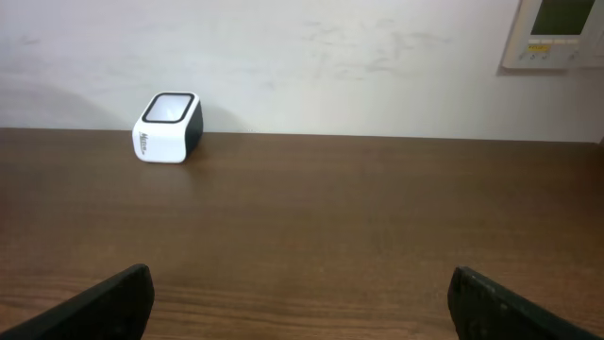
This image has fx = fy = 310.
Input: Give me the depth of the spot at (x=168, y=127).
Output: About 19.6 inches
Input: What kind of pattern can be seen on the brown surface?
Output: It has a streaky wood-grain pattern.
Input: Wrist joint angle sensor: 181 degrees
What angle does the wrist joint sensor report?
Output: The wrist joint sensor reports 181 degrees.
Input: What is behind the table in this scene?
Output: A whitish wall
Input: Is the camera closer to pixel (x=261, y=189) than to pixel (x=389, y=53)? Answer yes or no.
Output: Yes
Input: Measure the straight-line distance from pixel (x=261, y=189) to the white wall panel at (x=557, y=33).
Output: About 21.9 inches
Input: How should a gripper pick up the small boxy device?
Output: Grip it gently by its sides
